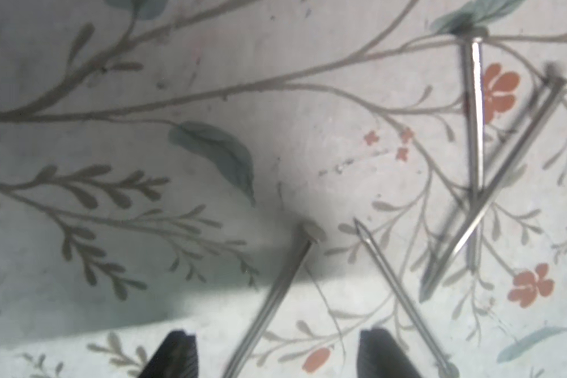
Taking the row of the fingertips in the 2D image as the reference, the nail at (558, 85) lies above it.
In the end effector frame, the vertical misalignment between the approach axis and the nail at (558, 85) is 5.3 cm up.
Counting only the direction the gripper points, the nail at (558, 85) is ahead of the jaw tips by 3.4 cm.
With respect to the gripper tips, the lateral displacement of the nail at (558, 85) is 7.6 cm right.
